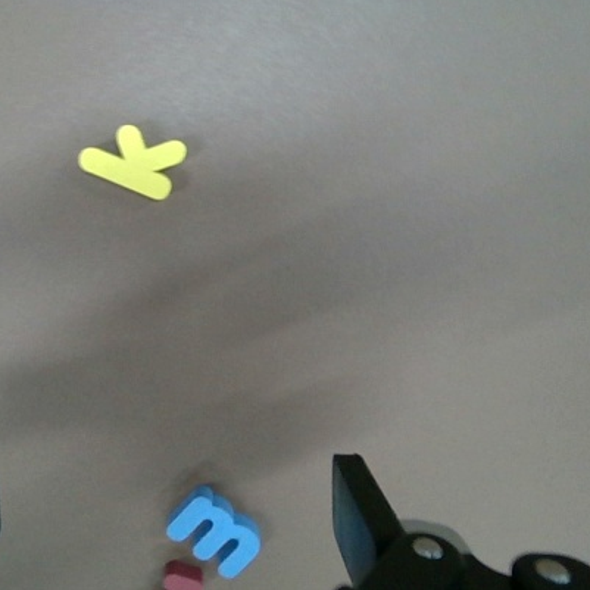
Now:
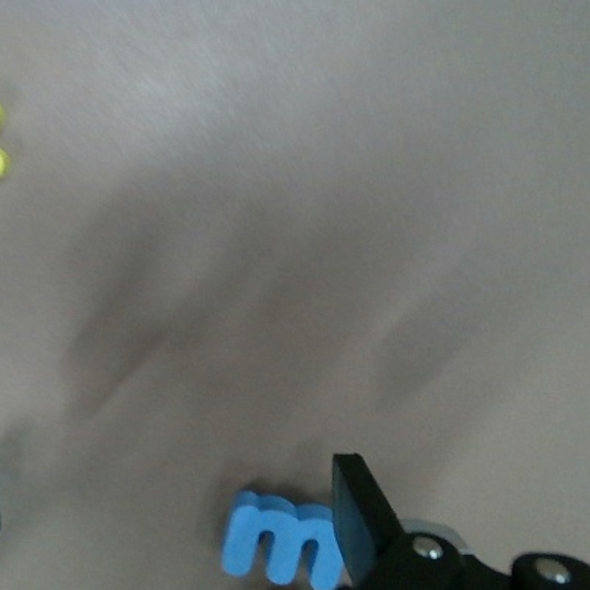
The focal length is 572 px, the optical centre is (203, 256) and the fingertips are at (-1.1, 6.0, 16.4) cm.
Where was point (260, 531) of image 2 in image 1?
[203, 520]
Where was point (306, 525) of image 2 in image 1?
[237, 528]
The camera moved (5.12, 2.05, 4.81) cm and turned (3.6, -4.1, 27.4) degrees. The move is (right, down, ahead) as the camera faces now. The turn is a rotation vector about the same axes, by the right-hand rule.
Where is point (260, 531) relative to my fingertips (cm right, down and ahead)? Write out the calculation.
Same point in image 1: (203, 520)
Lens distortion: small
Without the rotation = (203, 520) rotated by (-3.6, 4.1, -27.4) degrees = (379, 526)
Disparity in x = 379 - 260 = 119 px
Pixels from centre = 379 - 203 = 176 px
Depth = (focal length × move right - pixels from centre × move ahead) / disparity = (572 × 5.12 - 176 × 4.81) / 119 = (2928.64 - 846.56) / 119 = 2082.08 / 119 = 17.5 cm
Right of the camera = (x - centre x) × depth / focal length = (260 - 203) × 17.5 / 572 = 1.7 cm
Down from the camera = (y - centre y) × depth / focal length = (531 - 256) × 17.5 / 572 = 8.4 cm
From the fingertips = (right, down, depth) - fingertips = (1.7, 8.4, 17.5) - (-1.1, 6.0, 16.4) = (2.8, 2.4, 1.1) cm
Between the fingers? no
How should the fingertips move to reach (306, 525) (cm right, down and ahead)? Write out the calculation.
Same point in image 1: (237, 528)
Lens distortion: small
Without the rotation = (237, 528) rotated by (-3.6, 4.1, -27.4) degrees = (415, 518)
Disparity in x = 415 - 306 = 109 px
Pixels from centre = 415 - 203 = 212 px
Depth = (focal length × move right - pixels from centre × move ahead) / disparity = (572 × 5.12 - 212 × 4.81) / 109 = (2928.64 - 1019.72) / 109 = 1908.92 / 109 = 17.5 cm
Right of the camera = (x - centre x) × depth / focal length = (306 - 203) × 17.5 / 572 = 3.2 cm
Down from the camera = (y - centre y) × depth / focal length = (525 - 256) × 17.5 / 572 = 8.2 cm
From the fingertips = (right, down, depth) - fingertips = (3.2, 8.2, 17.5) - (-1.1, 6.0, 16.4) = (4.3, 2.2, 1.1) cm
Between the fingers? no
